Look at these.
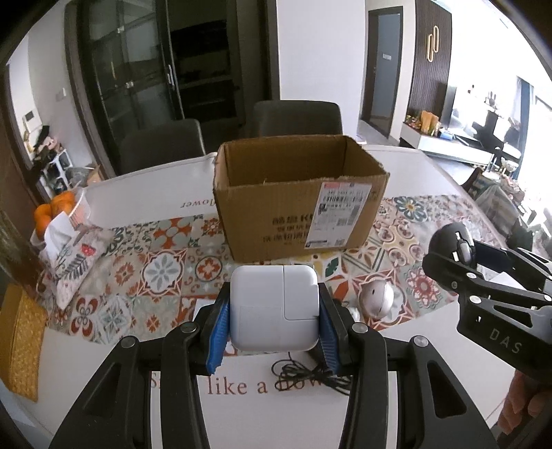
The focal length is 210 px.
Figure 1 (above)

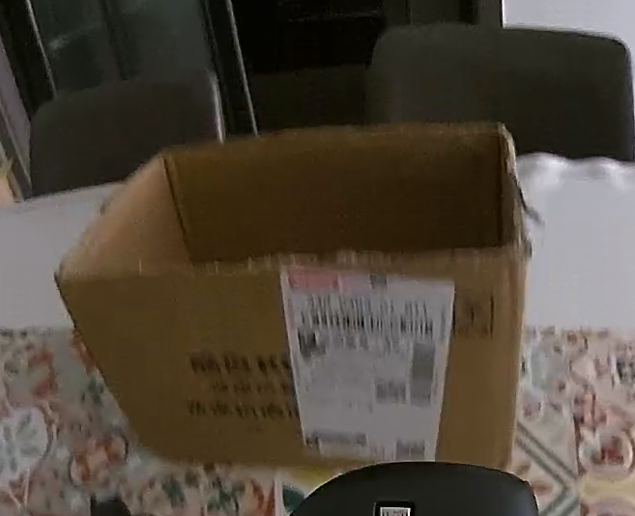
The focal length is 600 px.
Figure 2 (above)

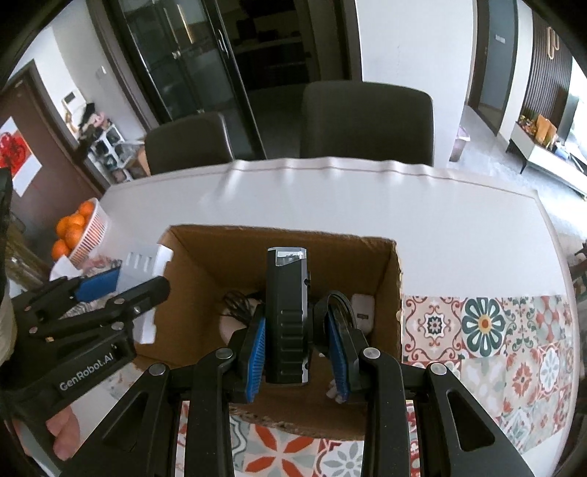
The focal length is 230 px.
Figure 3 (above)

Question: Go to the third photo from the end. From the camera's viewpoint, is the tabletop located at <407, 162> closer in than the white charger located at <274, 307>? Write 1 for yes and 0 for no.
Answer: 0

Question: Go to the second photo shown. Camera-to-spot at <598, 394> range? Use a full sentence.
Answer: The depth at the spot at <598, 394> is 35 centimeters.

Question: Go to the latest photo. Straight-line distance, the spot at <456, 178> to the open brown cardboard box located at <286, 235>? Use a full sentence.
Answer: As the crow flies, the spot at <456, 178> to the open brown cardboard box located at <286, 235> is 43 centimeters.

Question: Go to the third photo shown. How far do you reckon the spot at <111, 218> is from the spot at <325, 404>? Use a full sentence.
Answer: The distance separating the spot at <111, 218> and the spot at <325, 404> is roughly 75 centimeters.

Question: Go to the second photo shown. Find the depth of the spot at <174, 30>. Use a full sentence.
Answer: Relative to the camera, the spot at <174, 30> sits at a depth of 167 centimeters.

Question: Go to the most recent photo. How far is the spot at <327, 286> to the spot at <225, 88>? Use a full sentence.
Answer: A straight line from the spot at <327, 286> to the spot at <225, 88> would be 152 centimeters long.

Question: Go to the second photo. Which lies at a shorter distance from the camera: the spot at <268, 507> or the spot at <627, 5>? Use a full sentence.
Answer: Between the spot at <268, 507> and the spot at <627, 5>, the one that comes first in depth is the spot at <268, 507>.

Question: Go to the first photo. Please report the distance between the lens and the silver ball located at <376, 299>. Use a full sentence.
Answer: Seen from the camera, the silver ball located at <376, 299> lies at a depth of 27 centimeters.

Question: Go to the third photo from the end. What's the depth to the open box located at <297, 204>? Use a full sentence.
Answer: The open box located at <297, 204> sits 27 centimeters from the camera.

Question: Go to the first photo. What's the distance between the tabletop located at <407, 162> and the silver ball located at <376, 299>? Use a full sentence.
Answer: Going straight from the tabletop located at <407, 162> to the silver ball located at <376, 299> covers 56 centimeters.

